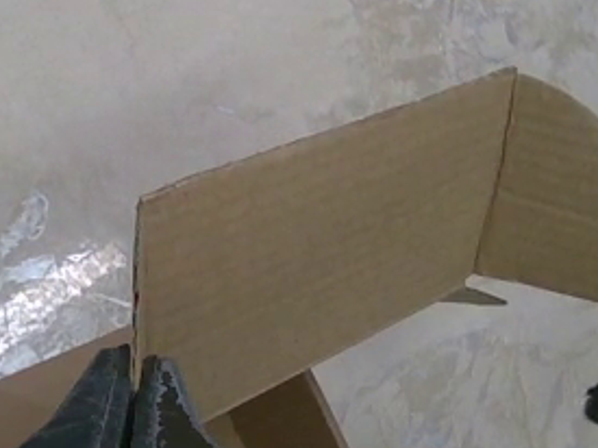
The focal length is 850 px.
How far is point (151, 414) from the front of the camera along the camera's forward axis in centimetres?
10.9

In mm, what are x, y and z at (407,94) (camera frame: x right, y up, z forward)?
(58, 71, 476)

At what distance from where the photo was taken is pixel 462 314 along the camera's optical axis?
44.0cm

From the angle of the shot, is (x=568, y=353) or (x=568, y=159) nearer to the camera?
(x=568, y=159)

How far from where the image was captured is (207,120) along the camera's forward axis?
1.315 ft

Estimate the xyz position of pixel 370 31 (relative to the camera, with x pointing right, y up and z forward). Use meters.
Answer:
(0.038, 0.106, 0.480)

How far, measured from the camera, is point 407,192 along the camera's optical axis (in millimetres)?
193

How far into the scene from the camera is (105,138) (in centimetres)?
36.9

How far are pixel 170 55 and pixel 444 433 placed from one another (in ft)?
0.723

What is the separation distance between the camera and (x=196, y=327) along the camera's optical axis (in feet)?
0.525

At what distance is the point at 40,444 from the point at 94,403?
0.052 feet

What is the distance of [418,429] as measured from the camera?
40.0cm

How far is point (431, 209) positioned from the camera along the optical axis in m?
0.201

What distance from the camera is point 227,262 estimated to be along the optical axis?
6.30 inches

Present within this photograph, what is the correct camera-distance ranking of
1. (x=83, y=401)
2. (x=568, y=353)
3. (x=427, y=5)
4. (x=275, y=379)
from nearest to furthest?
1. (x=83, y=401)
2. (x=275, y=379)
3. (x=568, y=353)
4. (x=427, y=5)

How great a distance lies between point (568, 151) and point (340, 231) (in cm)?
6.3

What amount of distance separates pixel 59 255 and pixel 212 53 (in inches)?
5.37

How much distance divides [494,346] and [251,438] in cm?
15.8

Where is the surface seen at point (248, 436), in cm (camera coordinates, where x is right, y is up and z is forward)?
(-2.1, -8.5, 33.9)

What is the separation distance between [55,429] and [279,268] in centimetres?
7.6

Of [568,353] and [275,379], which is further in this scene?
[568,353]

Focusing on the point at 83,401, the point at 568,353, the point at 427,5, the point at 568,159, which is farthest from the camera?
the point at 427,5
